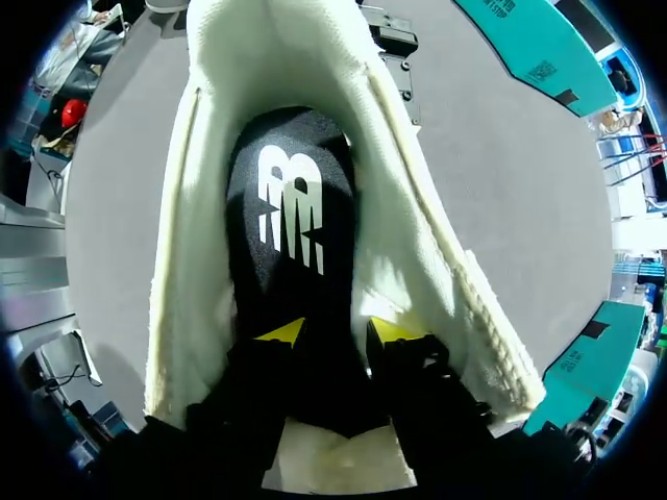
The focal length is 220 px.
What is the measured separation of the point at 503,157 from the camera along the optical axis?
0.15m

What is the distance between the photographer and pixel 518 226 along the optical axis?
150mm

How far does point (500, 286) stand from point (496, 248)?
3.4 cm

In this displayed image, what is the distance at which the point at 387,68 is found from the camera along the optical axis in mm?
90

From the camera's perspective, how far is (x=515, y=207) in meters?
0.15

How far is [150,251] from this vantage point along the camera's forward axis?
128mm

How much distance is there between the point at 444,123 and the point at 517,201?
9.9 centimetres

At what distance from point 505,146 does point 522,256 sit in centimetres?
10.6

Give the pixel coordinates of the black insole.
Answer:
(297, 199)

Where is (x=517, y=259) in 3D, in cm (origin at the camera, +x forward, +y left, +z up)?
(14.9, -16.3, -1.7)

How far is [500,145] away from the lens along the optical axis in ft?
0.49

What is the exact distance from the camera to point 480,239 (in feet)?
0.48

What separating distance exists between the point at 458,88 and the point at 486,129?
4.8 centimetres

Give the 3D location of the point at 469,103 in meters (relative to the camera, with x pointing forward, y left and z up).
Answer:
(0.148, -0.124, 0.127)

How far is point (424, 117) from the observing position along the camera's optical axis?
0.14 metres
